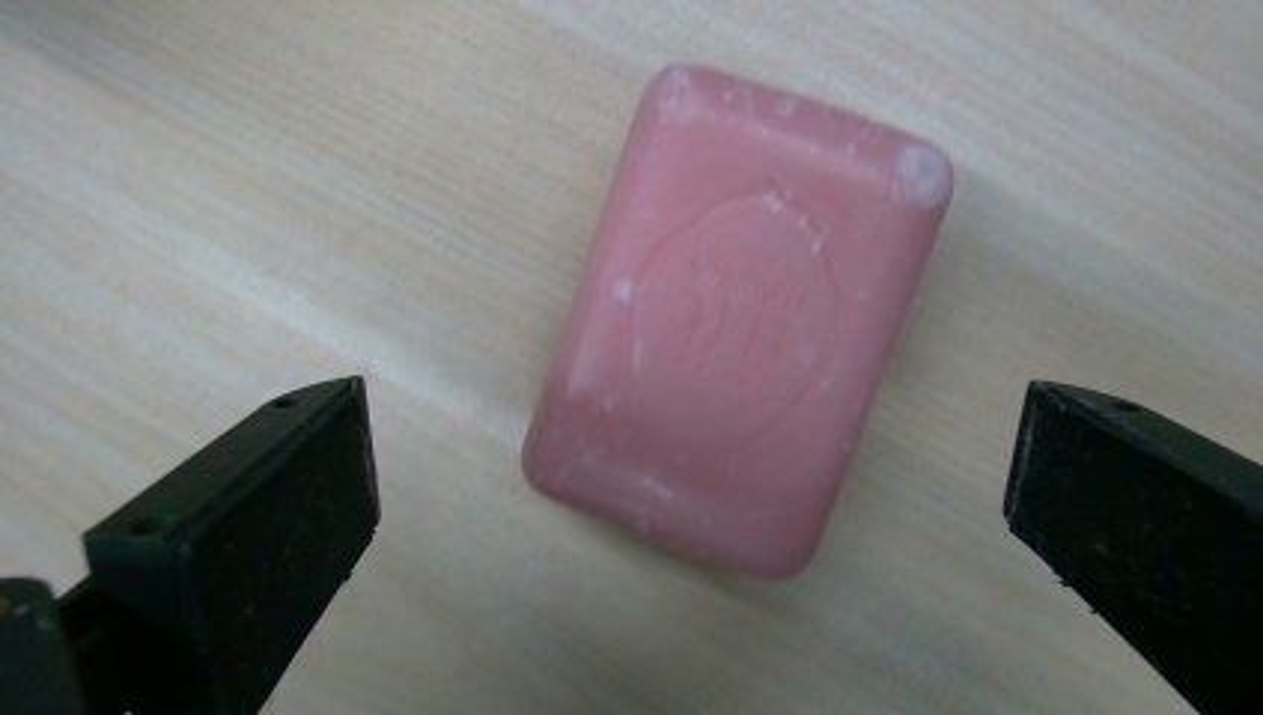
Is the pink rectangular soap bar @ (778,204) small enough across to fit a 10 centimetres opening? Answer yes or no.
Yes
